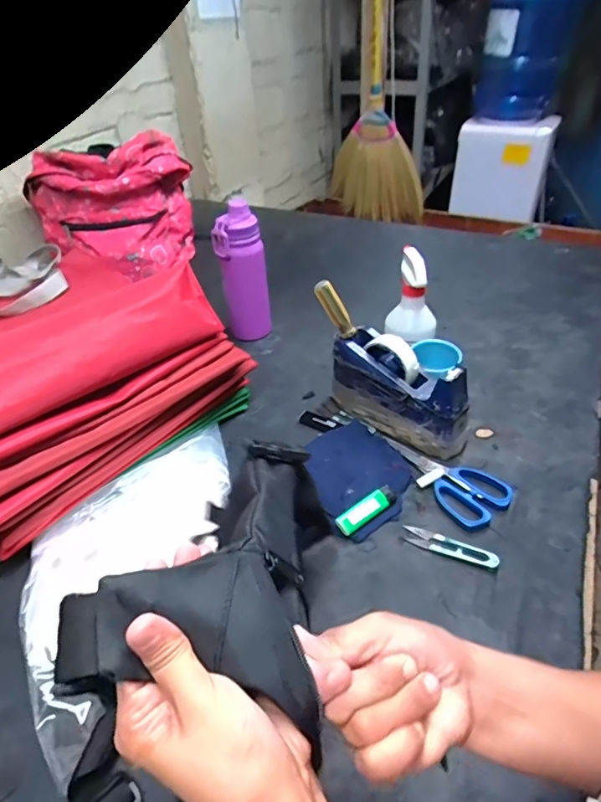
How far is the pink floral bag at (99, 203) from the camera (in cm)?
104.4
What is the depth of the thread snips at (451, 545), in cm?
53.4
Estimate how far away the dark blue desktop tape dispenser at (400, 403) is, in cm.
66.7
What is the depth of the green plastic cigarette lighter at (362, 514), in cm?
57.1
